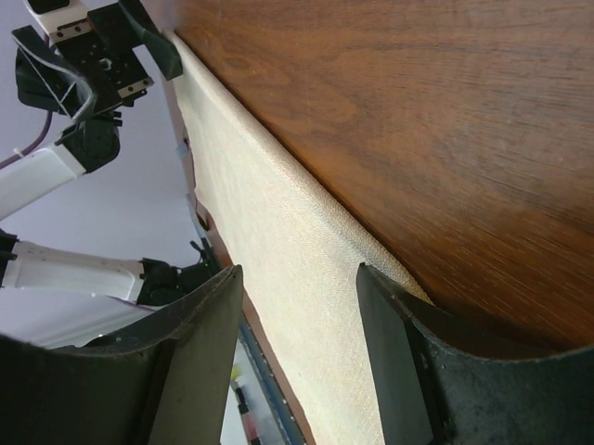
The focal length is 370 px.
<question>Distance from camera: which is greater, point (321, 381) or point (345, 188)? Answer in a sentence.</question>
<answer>Comparing point (321, 381) with point (345, 188), the object at greater depth is point (321, 381).</answer>
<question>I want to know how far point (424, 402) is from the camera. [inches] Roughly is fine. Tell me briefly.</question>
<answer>The range from the camera to point (424, 402) is 3 inches.</answer>
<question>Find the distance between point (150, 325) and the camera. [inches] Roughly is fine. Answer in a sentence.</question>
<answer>As far as I can tell, point (150, 325) is 3 inches from the camera.</answer>
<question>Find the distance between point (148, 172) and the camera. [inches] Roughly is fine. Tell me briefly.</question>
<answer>The depth of point (148, 172) is 34 inches.</answer>
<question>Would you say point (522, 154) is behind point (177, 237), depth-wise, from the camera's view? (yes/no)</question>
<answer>no</answer>
